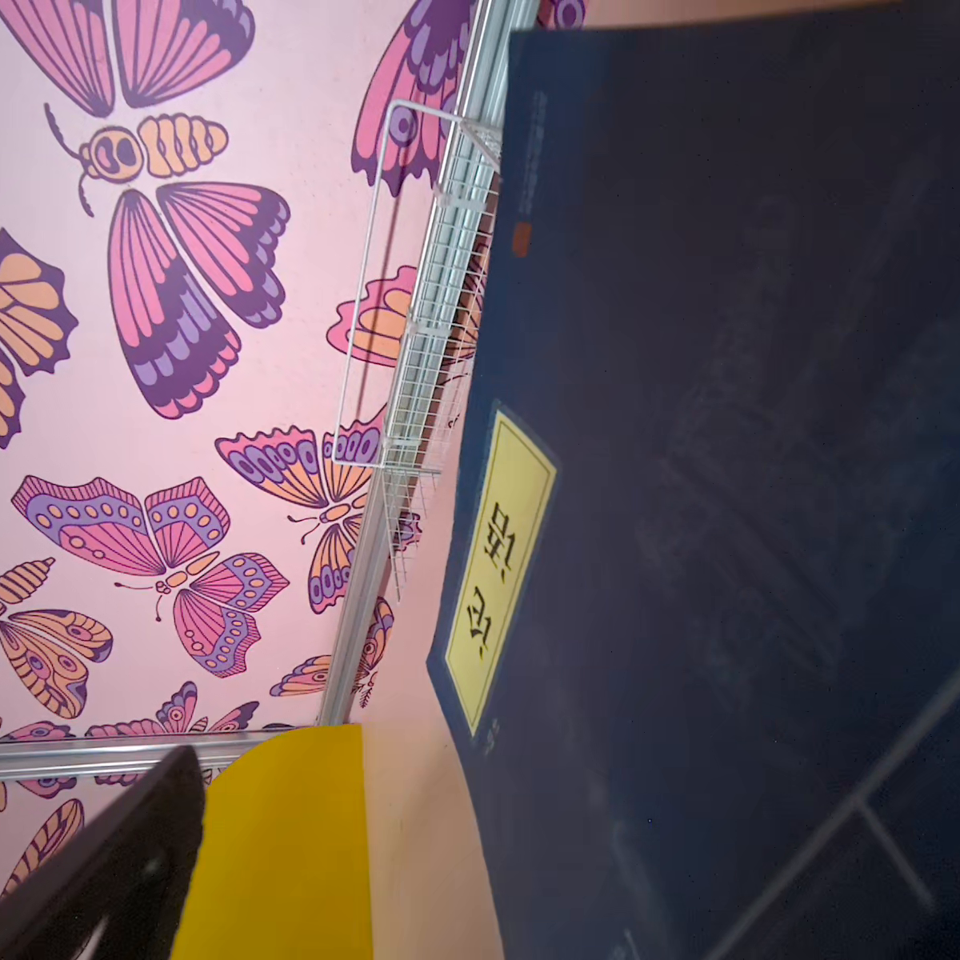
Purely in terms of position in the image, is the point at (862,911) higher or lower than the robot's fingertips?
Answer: Lower.
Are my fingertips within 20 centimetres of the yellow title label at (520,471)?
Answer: Yes.
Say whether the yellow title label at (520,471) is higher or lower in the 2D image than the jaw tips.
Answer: Higher.
